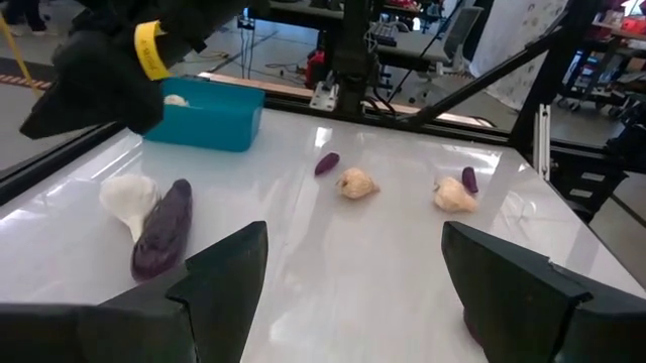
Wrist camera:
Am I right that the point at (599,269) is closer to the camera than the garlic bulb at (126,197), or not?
Nope.

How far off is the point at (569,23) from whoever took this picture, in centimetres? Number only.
57

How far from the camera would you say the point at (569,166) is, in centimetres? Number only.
69

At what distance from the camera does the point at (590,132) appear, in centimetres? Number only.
326

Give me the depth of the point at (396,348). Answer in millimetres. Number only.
274

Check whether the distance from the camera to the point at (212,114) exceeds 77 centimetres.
Nope.

